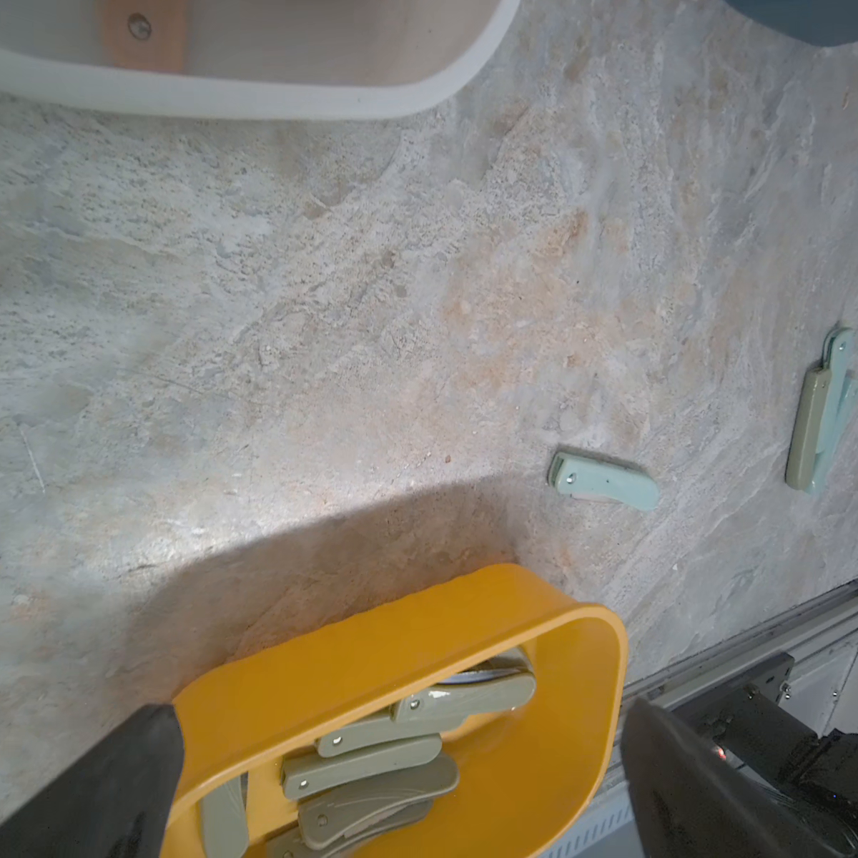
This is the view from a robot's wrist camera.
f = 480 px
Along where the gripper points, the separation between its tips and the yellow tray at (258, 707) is 63 millimetres.
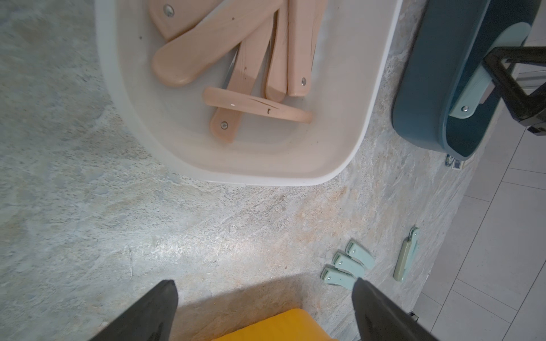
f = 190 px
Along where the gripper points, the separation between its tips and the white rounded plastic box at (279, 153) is 114 millimetres.
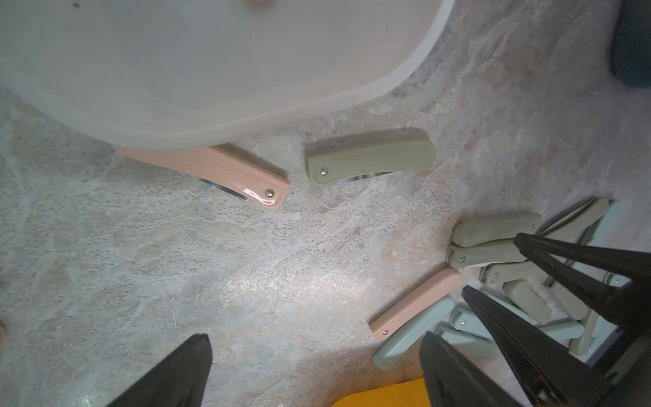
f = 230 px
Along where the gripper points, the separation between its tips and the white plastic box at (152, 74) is 71 millimetres.
